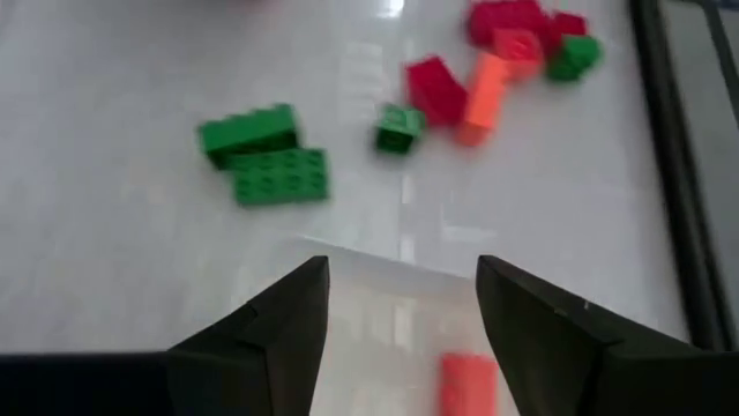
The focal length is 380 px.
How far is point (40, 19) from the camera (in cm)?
29.3
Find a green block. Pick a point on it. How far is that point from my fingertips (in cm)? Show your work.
Where the fingertips would meet: at (405, 273), depth ≈ 10.9 cm
Green block: at (278, 177), depth ≈ 25.1 cm
Forward = object depth - fingertip depth = 25.1 - 10.9 = 14.2 cm
Right of the fingertips ≈ -7.1 cm
Down from the fingertips ≈ -4.0 cm
Total distance = sqrt(forward^2 + right^2 + down^2) = sqrt(14.2^2 + (-7.1)^2 + (-4.0)^2) = 16.4 cm
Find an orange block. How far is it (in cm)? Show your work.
Position in the image: (491, 69)
Edge pixels: (472, 145), (496, 56)
Size in pixels = sqrt((496 - 472)^2 + (145 - 56)^2) = 92 px
Real size ≈ 7.2 cm
Distance from the camera = focal length * real size / size in pixels = 380 * 7.2 / 92 = 29.7 cm
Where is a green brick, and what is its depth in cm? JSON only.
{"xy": [401, 126], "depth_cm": 26.1}
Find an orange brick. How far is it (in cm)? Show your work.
Position in the image: (516, 42)
Edge pixels: (519, 30), (519, 80)
Size in pixels = 80 - 30 = 50 px
Real size ≈ 4.1 cm
Distance from the camera = focal length * real size / size in pixels = 380 * 4.1 / 50 = 31.2 cm
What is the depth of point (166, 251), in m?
0.25
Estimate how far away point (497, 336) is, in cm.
9.3
